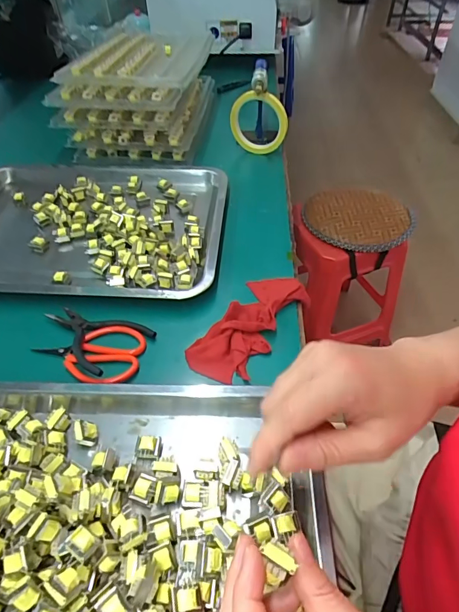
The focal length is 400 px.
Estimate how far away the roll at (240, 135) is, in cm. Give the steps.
Edge pixels: (254, 90), (254, 154)
Real size ≈ 10.8 cm
Size in the image = 154 - 90 = 64 px
Depth = focal length * real size / size in the image = 400 * 10.8 / 64 = 67.5 cm
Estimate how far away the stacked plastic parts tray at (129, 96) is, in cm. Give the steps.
Edge pixels: (44, 97), (213, 97)
Real size ≈ 31.5 cm
Size in the image = 213 - 44 = 169 px
Depth = focal length * real size / size in the image = 400 * 31.5 / 169 = 74.6 cm
